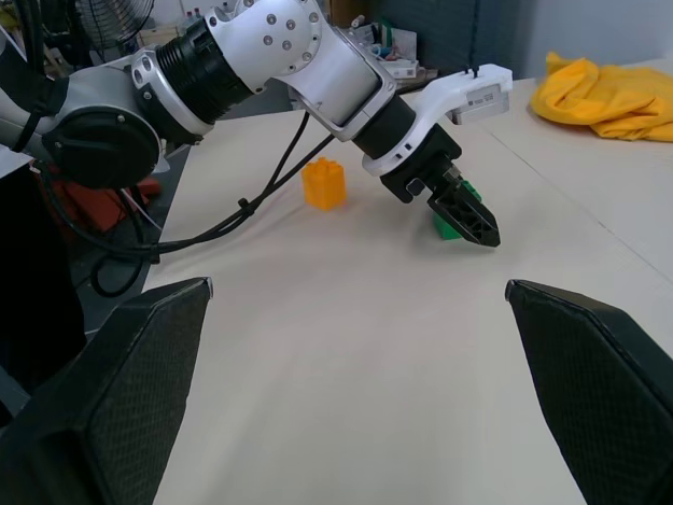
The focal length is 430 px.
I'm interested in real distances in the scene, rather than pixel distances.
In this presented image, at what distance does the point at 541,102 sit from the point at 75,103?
0.540 m

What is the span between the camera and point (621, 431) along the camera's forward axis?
0.209 feet

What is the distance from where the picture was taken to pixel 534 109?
1.892 feet

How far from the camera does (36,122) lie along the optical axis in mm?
256

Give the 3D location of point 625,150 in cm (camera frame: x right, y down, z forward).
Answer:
(32.9, -11.7, 48.3)

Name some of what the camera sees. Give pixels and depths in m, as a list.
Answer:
- orange cube [323, 181]: 0.402 m

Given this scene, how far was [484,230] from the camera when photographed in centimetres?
33.6

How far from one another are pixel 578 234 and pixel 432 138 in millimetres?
156

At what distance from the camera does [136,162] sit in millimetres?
282

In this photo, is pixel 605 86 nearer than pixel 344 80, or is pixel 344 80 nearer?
pixel 344 80

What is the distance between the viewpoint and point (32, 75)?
25.3cm

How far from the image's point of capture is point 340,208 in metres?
0.429

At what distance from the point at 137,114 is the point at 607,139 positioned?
1.692 feet

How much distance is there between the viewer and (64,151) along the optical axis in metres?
0.261

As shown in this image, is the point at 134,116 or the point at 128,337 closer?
the point at 128,337

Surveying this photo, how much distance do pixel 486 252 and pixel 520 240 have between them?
34 mm

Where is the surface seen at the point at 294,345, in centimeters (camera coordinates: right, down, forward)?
(-2.8, 6.2, 28.6)

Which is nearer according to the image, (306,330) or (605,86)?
(306,330)
